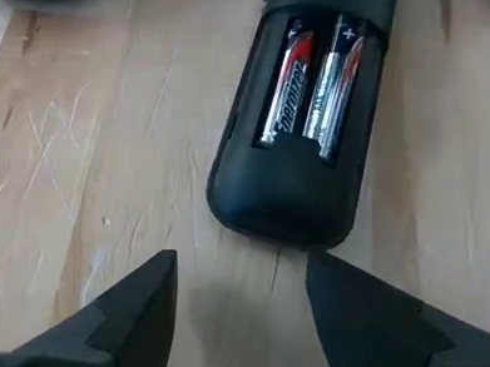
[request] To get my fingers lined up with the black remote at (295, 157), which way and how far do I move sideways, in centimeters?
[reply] 1.5 centimeters right
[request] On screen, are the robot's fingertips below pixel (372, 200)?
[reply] yes
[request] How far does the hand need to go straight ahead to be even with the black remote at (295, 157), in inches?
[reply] 0.5 inches
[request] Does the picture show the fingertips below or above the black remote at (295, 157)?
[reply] below
